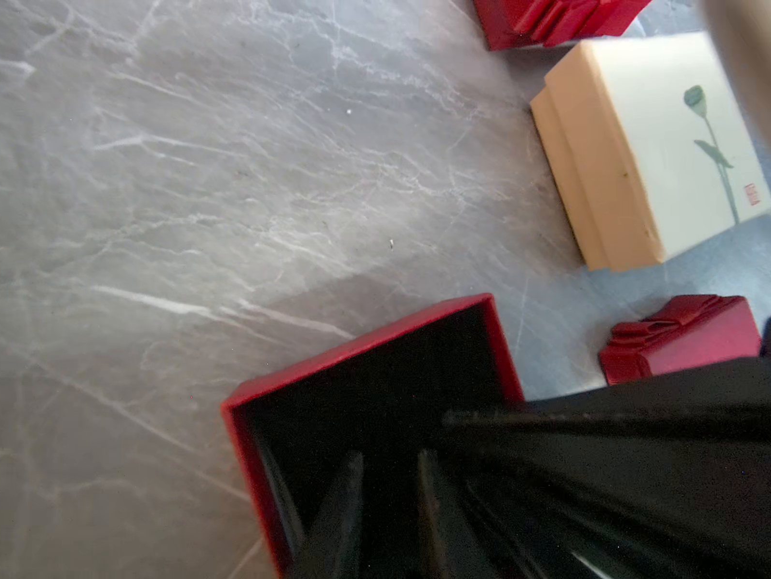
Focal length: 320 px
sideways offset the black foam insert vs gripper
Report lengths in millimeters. left 8 millimeters
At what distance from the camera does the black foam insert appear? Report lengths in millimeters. 116 millimeters
